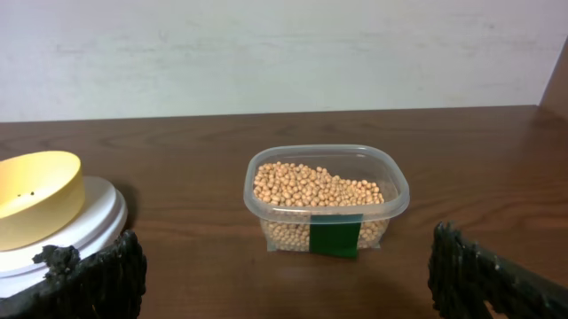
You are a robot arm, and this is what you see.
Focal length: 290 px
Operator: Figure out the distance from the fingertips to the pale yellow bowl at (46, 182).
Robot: 0.349 m.
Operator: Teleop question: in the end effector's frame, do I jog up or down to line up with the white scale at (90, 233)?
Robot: Down.
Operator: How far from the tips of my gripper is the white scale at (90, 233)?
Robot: 0.269 m.
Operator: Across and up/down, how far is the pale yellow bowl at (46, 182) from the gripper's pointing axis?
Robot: 0.267 m left, then 0.088 m down.
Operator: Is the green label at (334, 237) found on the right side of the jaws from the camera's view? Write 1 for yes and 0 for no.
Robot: 1
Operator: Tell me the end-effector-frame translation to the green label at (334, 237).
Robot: 0.048 m right, then 0.108 m down, then 0.142 m forward.
